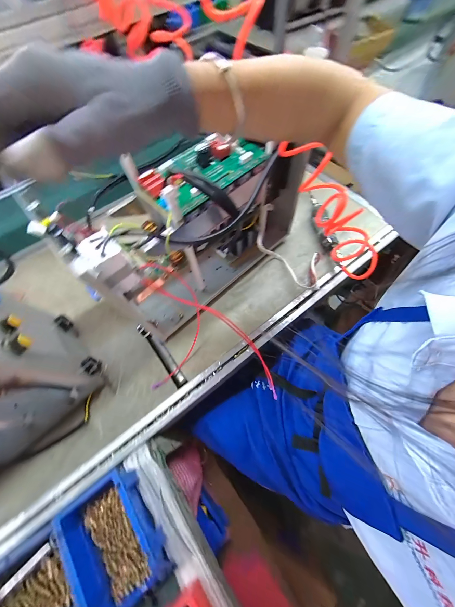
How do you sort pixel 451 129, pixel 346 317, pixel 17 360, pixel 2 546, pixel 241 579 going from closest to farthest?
pixel 451 129 < pixel 17 360 < pixel 2 546 < pixel 241 579 < pixel 346 317

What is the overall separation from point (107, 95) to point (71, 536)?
54.0cm

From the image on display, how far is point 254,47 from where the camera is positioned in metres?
1.195

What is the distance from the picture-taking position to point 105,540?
0.352 metres

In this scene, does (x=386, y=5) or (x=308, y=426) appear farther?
(x=386, y=5)

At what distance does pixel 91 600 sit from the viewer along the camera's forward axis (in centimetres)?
29.3

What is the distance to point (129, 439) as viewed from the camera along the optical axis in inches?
17.74

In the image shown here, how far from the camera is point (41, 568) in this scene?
342 millimetres

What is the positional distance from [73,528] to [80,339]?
1.150ft

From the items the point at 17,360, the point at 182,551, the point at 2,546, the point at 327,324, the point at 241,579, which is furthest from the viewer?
the point at 327,324

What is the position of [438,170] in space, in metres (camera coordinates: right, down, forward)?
(0.178, -0.112, 0.186)

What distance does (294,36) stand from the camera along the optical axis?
4.215 ft

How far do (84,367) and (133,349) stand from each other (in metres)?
0.109

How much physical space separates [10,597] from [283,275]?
0.751m

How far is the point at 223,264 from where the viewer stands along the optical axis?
23.47 inches

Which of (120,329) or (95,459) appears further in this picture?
(120,329)

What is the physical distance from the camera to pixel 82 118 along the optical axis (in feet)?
0.462

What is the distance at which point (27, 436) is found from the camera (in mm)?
453

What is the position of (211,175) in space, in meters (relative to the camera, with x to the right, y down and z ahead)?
(-0.027, -0.221, 0.381)

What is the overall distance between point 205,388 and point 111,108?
463mm

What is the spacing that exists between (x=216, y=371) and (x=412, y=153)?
461 mm

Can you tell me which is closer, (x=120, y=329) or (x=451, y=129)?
(x=451, y=129)

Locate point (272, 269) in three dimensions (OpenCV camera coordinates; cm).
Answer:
(12.1, -9.1, 59.0)
